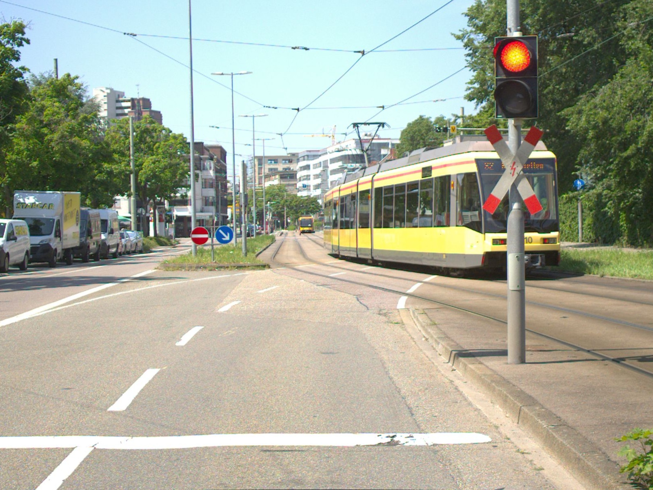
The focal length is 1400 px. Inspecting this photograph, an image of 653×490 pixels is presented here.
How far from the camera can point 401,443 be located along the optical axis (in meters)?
9.59

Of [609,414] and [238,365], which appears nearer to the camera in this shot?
[609,414]

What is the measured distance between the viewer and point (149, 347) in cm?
1669

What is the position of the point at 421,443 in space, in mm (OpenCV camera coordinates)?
(641, 1330, 9433)

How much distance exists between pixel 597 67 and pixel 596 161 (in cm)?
700

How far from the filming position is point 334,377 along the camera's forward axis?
13248 mm

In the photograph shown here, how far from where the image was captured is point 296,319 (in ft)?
68.1

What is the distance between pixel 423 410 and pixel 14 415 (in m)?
3.21

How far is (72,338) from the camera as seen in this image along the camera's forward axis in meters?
18.1

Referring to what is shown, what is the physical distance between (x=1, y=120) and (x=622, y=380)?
144ft

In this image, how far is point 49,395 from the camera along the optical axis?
1219 centimetres

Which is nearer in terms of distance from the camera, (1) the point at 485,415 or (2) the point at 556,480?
(2) the point at 556,480

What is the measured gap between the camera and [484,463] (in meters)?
8.70

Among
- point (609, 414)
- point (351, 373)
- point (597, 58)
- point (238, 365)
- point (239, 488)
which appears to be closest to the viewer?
point (239, 488)

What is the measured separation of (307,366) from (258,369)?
1.70 feet

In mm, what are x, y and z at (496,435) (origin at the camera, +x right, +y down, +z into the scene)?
(1196, 1326, 9846)

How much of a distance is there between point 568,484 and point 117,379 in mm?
6325

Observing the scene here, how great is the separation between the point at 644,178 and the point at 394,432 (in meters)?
44.8

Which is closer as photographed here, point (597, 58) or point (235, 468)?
point (235, 468)

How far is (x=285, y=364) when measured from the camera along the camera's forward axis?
14.5 metres

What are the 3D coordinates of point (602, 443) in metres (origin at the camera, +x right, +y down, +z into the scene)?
(1.66, 1.19, 8.45)

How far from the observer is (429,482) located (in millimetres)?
8208

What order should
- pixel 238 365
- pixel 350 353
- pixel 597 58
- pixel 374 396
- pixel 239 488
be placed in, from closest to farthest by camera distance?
1. pixel 239 488
2. pixel 374 396
3. pixel 238 365
4. pixel 350 353
5. pixel 597 58
